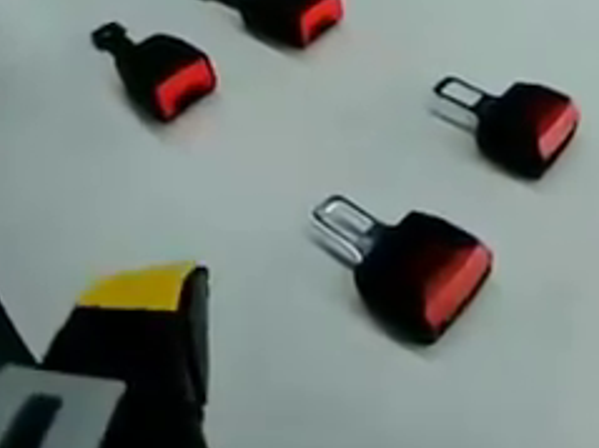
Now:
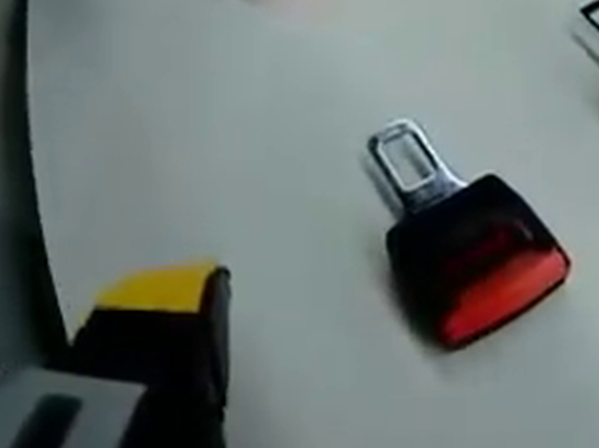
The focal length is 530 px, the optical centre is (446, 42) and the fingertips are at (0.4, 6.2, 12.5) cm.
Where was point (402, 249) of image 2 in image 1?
[370, 273]
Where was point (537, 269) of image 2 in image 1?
[472, 264]
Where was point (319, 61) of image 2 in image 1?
[241, 170]
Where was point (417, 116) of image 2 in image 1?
[340, 189]
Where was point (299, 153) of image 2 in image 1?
[253, 240]
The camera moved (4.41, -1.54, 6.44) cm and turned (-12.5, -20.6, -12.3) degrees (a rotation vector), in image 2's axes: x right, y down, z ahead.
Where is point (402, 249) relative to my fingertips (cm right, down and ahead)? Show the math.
In image 1: (370, 273)
Lens distortion: too large to triangulate
Depth ≈ 16.1 cm
Right of the camera ≈ -1.4 cm
Down from the camera ≈ 6.7 cm
From the fingertips = (right, down, depth) - fingertips = (-1.4, 6.7, 16.1) - (0.4, 6.2, 12.5) = (-1.8, 0.5, 3.6) cm
Would closing now pinch that exact spot? no
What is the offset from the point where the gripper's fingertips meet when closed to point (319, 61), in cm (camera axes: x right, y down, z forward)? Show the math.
In image 1: (241, 170)
Lens distortion: too large to triangulate
Depth ≈ 24.5 cm
Right of the camera = (x - centre x) × depth / focal length = (319 - 446) × 24.5 / 530 = -5.9 cm
Down from the camera = (y - centre y) × depth / focal length = (61 - 42) × 24.5 / 530 = 0.9 cm
From the fingertips = (right, down, depth) - fingertips = (-5.9, 0.9, 24.5) - (0.4, 6.2, 12.5) = (-6.3, -5.3, 12.0) cm
Would closing now pinch that exact spot? no
